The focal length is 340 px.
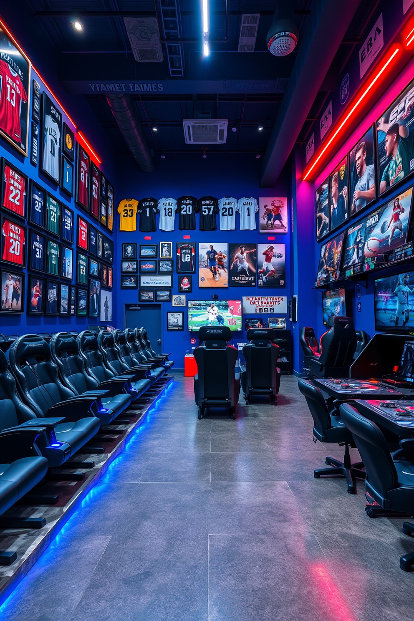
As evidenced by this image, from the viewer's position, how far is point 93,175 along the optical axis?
8023 millimetres

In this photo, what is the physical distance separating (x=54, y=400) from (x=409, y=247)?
4212 millimetres

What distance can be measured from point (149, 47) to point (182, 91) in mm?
1113

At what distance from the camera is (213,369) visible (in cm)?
496

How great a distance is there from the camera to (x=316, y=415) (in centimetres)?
296

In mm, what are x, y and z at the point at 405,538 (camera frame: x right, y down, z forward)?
(1212, 1392, 2102)

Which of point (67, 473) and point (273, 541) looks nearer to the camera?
point (273, 541)

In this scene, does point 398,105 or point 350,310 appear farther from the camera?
point 350,310

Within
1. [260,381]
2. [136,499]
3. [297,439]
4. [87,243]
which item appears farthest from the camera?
[87,243]

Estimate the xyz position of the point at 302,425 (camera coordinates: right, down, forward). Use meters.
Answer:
(1.30, 1.56, 4.69)

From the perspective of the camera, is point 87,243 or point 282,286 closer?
point 87,243

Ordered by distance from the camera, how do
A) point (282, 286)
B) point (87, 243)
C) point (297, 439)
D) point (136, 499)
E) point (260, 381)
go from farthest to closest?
point (282, 286) → point (87, 243) → point (260, 381) → point (297, 439) → point (136, 499)

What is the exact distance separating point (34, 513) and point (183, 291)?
8035 mm

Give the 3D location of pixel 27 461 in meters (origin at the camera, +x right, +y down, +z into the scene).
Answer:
(-1.08, 0.91, 2.09)

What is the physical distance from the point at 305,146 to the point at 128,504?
9052mm

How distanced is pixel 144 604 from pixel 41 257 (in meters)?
5.05

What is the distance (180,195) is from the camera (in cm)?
1038

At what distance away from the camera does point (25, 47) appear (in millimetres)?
5180

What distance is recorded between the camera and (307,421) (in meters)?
4.89

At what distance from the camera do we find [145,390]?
5195 millimetres

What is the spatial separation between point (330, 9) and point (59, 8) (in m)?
4.35

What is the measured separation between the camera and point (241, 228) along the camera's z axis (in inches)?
400

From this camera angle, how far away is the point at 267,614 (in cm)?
152
